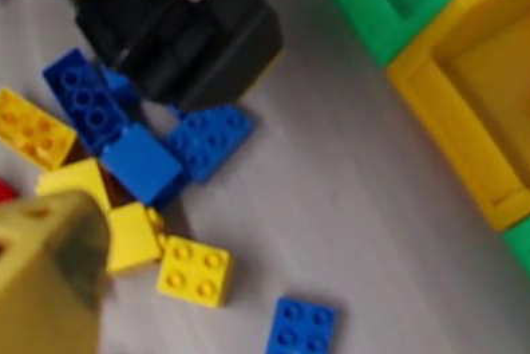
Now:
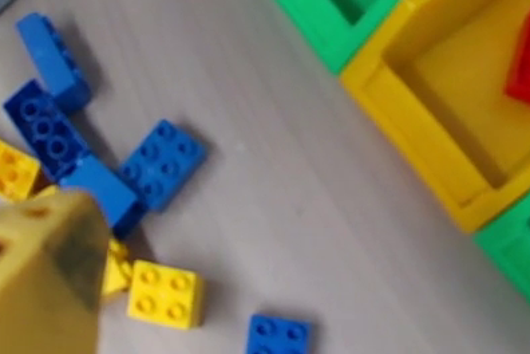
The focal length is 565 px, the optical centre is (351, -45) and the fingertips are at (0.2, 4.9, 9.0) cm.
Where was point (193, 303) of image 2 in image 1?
[223, 282]
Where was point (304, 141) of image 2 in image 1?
[346, 129]
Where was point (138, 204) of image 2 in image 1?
[181, 175]
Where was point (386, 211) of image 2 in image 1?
[419, 204]
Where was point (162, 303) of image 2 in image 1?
[193, 280]
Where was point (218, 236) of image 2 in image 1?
[253, 216]
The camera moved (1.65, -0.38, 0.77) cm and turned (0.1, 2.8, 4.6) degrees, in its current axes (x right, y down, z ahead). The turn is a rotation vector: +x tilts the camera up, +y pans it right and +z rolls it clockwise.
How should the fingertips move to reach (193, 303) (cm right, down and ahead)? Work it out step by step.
In image 1: (223, 282)
Lens distortion: too large to triangulate
Depth ≈ 23.3 cm
Right of the camera ≈ -8.0 cm
Down from the camera ≈ 17.6 cm
From the fingertips = (right, down, depth) - fingertips = (-8.0, 17.6, 23.3) - (0.2, 4.9, 9.0) = (-8.2, 12.7, 14.3) cm
Between the fingers? no
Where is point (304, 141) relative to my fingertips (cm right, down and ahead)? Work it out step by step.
In image 1: (346, 129)
Lens distortion: too large to triangulate
Depth ≈ 32.9 cm
Right of the camera ≈ -2.9 cm
Down from the camera ≈ 11.3 cm
From the fingertips = (right, down, depth) - fingertips = (-2.9, 11.3, 32.9) - (0.2, 4.9, 9.0) = (-3.1, 6.4, 23.9) cm
Between the fingers? no
